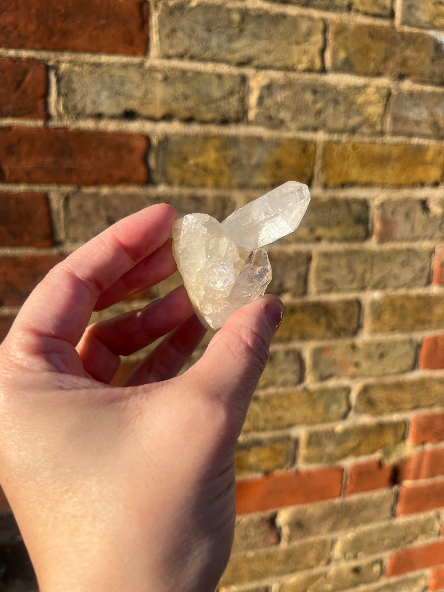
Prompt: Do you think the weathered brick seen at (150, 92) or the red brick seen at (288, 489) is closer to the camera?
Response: The weathered brick.

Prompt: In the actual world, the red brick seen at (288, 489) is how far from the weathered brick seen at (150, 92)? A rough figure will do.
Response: 22 inches.

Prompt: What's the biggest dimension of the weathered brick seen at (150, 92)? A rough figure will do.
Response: 8 inches.

